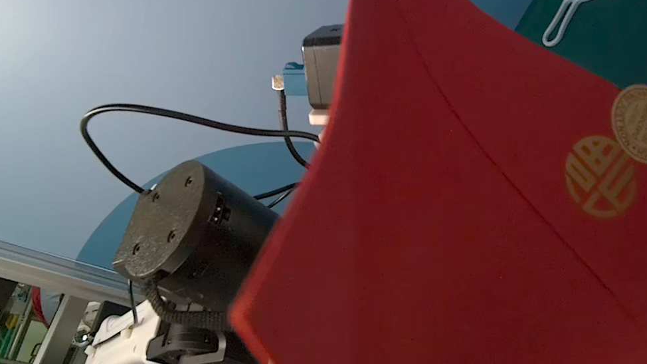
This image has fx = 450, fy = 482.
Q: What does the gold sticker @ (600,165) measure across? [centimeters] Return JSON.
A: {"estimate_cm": 2.5}
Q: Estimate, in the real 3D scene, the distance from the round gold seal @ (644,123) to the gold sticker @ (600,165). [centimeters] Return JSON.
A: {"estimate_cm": 2.7}
